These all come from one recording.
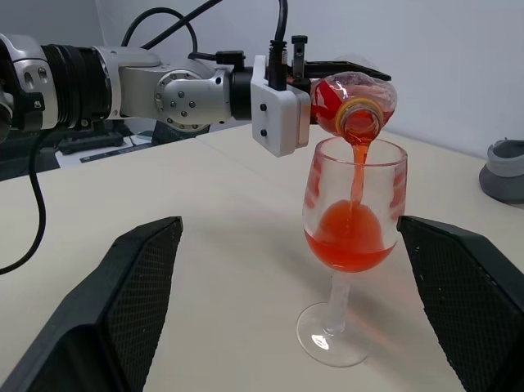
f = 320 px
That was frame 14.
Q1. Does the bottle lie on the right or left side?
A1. right

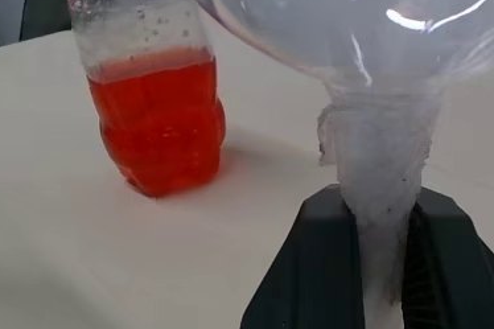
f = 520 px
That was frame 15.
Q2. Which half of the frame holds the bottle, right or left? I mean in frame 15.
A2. left

